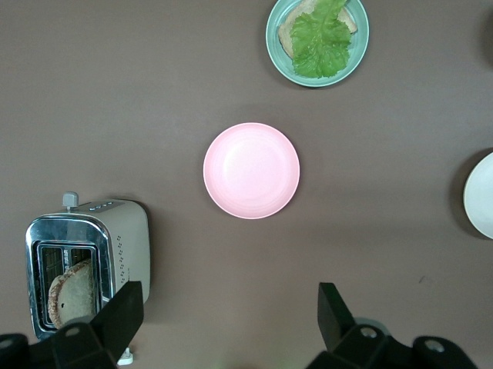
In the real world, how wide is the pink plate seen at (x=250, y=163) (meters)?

I'd say 0.197 m.

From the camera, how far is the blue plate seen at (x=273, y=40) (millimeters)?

That's 577 mm.

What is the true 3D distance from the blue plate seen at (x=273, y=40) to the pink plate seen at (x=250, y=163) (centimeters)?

Estimated: 24.5 cm.

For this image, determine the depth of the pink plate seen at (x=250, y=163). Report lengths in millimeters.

625 mm.

